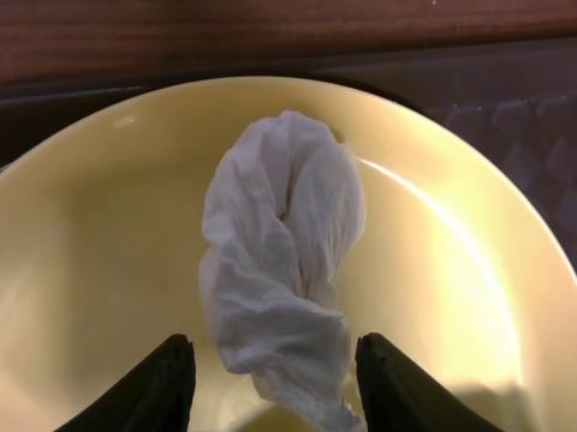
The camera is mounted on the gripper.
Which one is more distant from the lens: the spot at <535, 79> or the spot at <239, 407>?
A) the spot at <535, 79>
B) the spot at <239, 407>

A) the spot at <535, 79>

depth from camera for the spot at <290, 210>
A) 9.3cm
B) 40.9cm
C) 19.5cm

A) 9.3cm

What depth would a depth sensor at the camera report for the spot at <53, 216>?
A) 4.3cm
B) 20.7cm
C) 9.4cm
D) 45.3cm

C) 9.4cm

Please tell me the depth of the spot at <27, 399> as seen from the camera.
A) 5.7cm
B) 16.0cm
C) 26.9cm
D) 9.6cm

D) 9.6cm

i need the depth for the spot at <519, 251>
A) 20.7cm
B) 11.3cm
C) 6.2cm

B) 11.3cm

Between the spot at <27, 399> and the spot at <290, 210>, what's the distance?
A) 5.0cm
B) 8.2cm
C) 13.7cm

B) 8.2cm

